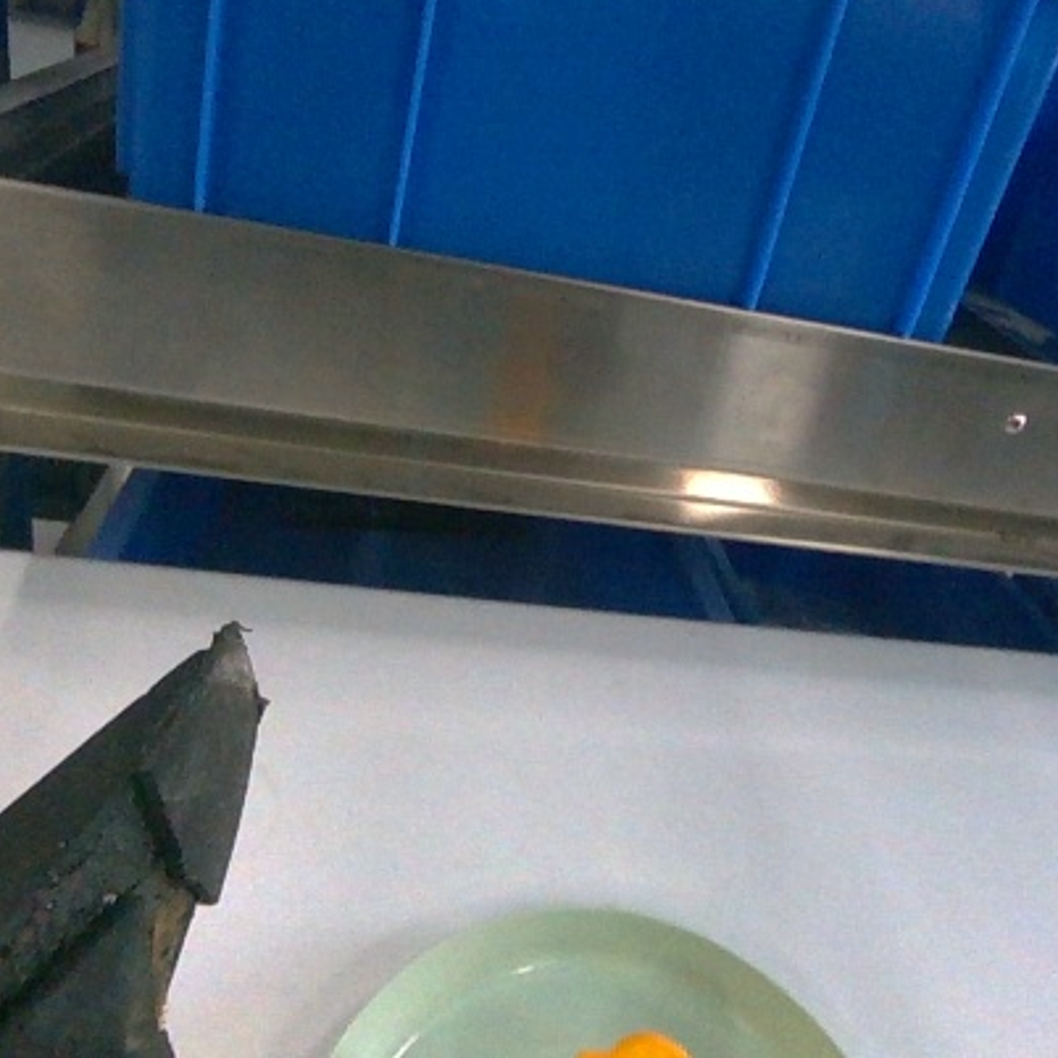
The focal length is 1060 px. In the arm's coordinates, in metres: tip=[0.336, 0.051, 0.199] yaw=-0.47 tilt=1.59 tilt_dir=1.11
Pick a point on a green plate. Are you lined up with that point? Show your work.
Green plate: at (519, 993)
Where the gripper would land, going straight down: below the picture
Gap right in the picture ≈ 0.022 m
Gap up in the picture ≈ 0.133 m
Picture right, in the arm's axes = (cos(yaw), sin(yaw)) = (cos(-0.47), sin(-0.47)) = (0.892, -0.453)
Picture up, in the arm's axes = (-sin(yaw), cos(yaw)) = (0.453, 0.892)
Move = gap right × picture right + gap up × picture up = 0.022 × (0.892, -0.453) + 0.133 × (0.453, 0.892) = (0.080, 0.109) m
New position = tip + move = (0.336, 0.051) + (0.080, 0.109) = (0.416, 0.160) m
Length of the move = √(0.080² + 0.109²) = 0.135 m
Lined up (within 0.02 m)? 0.135 ≥ 0.02, so no
